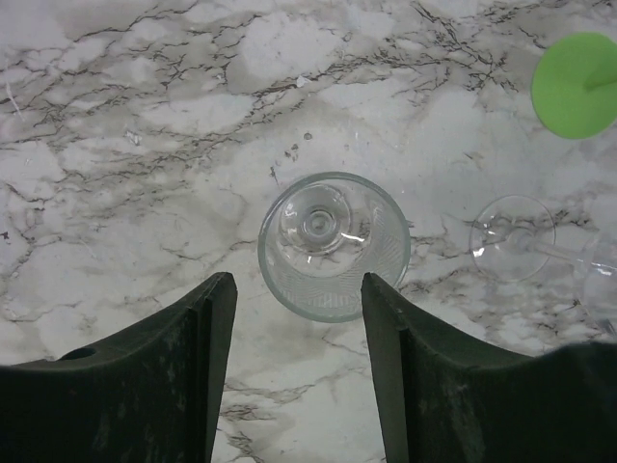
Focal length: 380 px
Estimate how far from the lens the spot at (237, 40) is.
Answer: 25 cm.
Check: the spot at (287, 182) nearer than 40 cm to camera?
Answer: Yes.
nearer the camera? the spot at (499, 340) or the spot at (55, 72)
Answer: The spot at (55, 72).
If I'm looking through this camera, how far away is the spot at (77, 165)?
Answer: 26 cm.
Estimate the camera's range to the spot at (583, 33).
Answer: 27 cm.
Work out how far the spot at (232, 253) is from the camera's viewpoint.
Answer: 28 cm.
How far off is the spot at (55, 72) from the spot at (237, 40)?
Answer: 12 cm.
